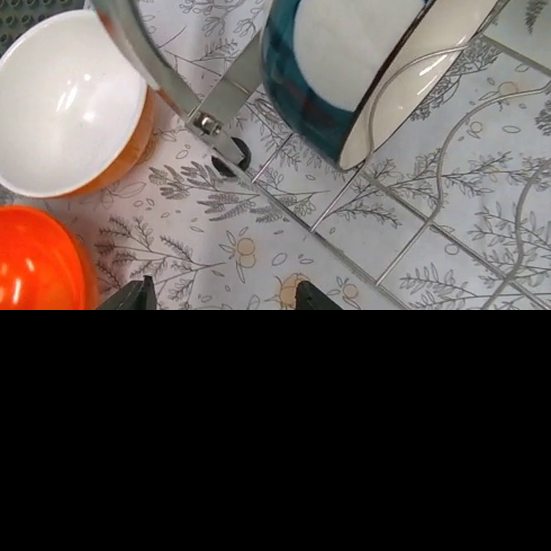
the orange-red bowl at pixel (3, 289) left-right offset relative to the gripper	Left by 134mm
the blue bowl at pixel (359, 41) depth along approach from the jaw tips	50mm
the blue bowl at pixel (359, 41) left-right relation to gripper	Right
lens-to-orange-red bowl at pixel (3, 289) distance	290mm
